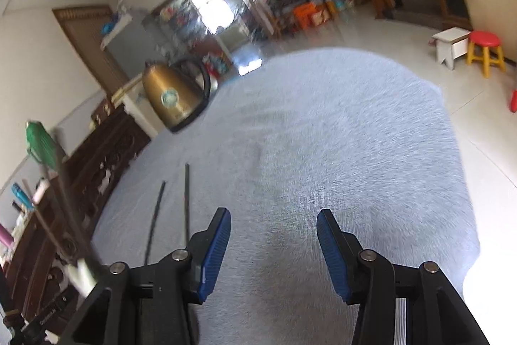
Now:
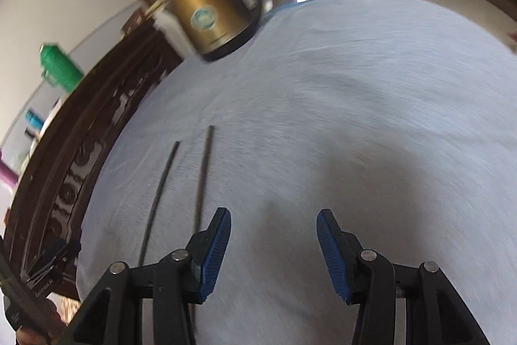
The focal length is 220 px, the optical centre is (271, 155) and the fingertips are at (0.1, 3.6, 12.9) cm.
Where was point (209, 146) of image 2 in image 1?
[189, 189]
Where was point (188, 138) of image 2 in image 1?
[170, 182]
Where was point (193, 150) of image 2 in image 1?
[176, 191]
